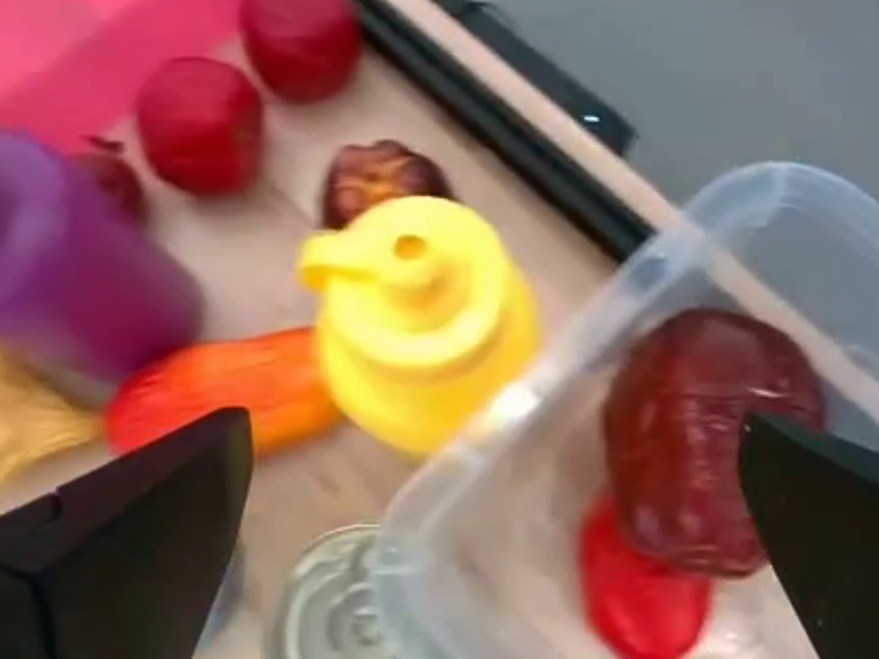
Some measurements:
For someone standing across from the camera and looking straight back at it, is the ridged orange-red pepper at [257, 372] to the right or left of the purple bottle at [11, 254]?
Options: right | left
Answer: left
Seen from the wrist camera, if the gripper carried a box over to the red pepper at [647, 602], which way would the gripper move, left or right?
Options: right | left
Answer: right
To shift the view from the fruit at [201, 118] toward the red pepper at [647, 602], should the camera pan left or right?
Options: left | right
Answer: right
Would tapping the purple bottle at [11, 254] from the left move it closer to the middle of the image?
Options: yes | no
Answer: yes
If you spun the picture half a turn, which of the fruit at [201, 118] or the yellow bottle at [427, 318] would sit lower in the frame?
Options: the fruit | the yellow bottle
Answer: the fruit
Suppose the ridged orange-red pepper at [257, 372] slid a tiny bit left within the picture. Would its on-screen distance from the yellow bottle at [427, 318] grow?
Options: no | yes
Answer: yes
